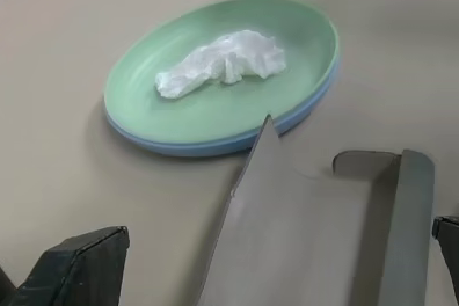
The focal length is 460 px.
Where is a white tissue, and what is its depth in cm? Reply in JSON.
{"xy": [240, 53], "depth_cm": 37.0}
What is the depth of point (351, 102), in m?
0.324
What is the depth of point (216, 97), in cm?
35.2
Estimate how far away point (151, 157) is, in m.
0.330
